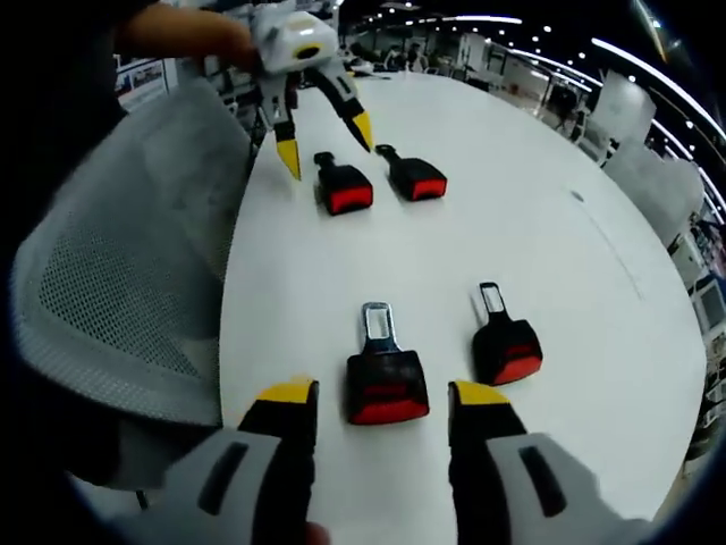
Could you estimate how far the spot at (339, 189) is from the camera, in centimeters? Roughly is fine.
That's 23 centimeters.
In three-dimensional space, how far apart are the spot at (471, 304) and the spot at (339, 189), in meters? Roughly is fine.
About 0.17 meters apart.
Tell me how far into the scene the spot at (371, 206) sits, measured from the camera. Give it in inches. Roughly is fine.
I'd estimate 10 inches.
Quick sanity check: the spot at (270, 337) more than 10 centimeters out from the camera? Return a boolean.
true
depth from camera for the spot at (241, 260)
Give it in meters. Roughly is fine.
Its depth is about 0.21 meters.
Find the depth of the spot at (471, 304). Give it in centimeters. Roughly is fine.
The depth is 20 centimeters.
